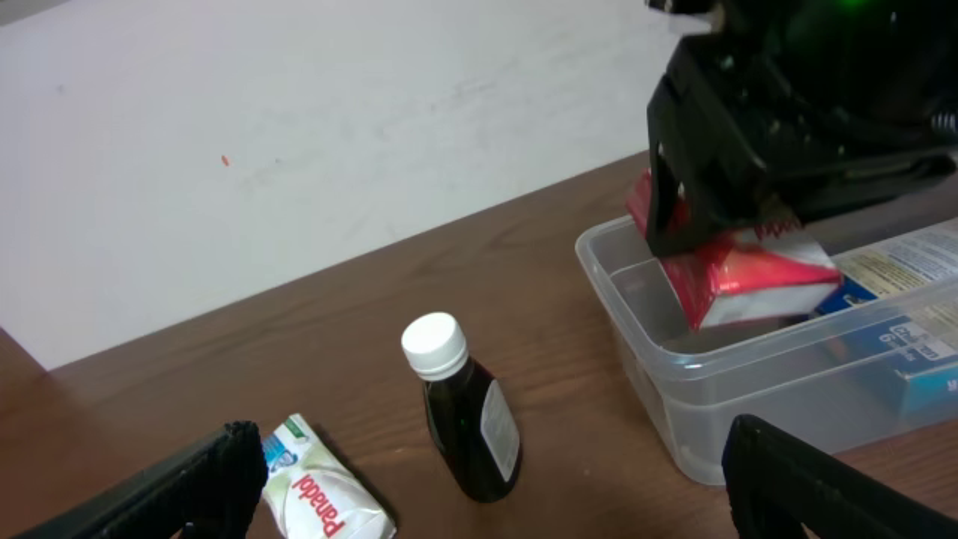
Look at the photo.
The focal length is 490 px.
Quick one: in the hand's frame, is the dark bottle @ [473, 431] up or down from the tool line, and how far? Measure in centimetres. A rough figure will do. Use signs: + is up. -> -11
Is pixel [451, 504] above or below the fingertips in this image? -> Below.
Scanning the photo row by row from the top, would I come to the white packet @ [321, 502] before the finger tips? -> No.
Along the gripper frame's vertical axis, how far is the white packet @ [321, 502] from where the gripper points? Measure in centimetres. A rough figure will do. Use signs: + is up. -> -17
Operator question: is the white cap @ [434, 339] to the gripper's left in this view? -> Yes.
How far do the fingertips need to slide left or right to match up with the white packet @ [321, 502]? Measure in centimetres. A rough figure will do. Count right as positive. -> -9
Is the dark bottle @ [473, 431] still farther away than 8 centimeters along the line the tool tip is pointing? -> Yes.
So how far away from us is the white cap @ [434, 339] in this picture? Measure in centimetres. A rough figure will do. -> 24
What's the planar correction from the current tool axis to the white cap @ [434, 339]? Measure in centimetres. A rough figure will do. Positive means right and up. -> (-2, -6)
